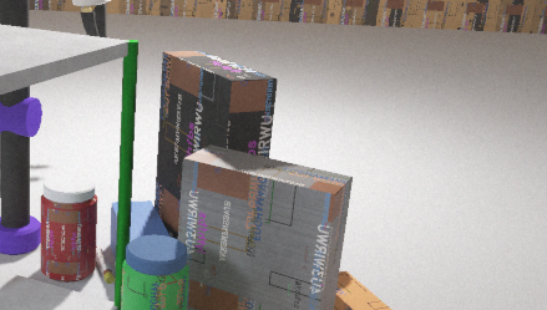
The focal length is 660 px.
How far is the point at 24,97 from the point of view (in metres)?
0.819

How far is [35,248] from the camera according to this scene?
884 millimetres

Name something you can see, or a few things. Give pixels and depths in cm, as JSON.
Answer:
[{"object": "jar", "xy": [153, 304], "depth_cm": 60.7}]

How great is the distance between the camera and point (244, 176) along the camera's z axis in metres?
0.640

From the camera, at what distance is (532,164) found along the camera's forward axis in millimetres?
1543

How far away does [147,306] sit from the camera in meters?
0.607

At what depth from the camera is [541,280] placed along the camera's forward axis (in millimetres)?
996

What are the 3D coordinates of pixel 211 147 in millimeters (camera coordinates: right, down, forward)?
(-67, -8, 705)

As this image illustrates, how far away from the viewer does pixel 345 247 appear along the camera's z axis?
3.353 ft

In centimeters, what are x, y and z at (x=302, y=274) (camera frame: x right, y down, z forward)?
(2.6, 11.4, 64.4)

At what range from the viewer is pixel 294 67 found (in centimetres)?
242.9
